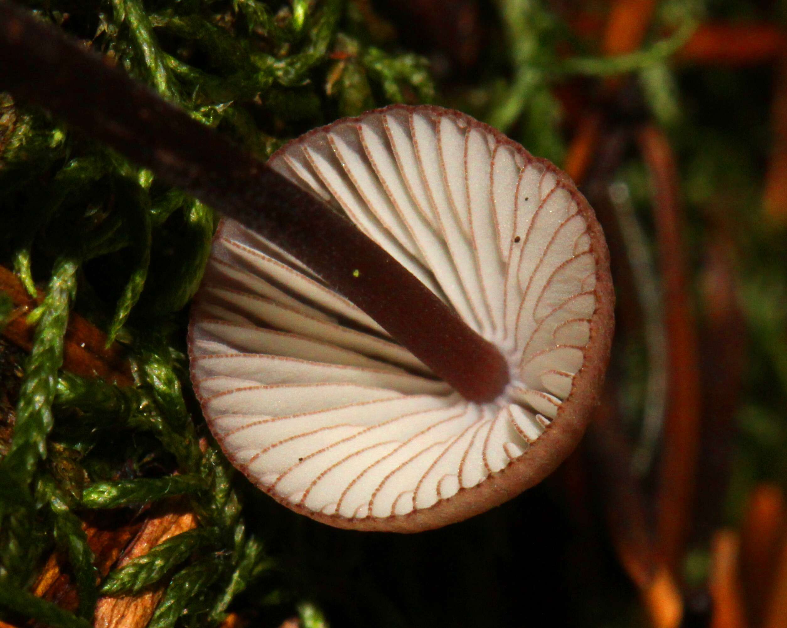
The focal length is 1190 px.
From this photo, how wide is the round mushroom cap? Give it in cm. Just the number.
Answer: 1.3
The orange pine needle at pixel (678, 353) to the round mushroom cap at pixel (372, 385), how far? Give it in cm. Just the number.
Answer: 1.7
